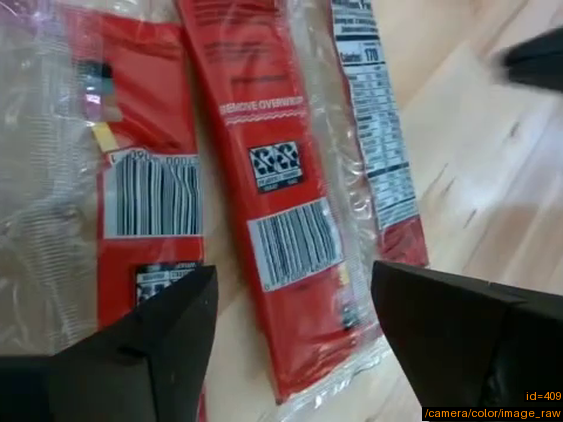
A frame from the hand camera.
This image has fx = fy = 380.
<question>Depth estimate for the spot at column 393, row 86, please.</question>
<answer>It's roughly 23.8 centimetres from the lens.</answer>
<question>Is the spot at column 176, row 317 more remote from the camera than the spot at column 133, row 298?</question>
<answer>no</answer>
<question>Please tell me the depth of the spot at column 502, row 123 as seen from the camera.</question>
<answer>30.1 centimetres from the camera.</answer>
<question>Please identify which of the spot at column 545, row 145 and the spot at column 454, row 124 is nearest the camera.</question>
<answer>The closer one is the spot at column 454, row 124.</answer>
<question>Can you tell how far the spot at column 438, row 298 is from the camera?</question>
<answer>The spot at column 438, row 298 sits about 7.6 centimetres away.</answer>
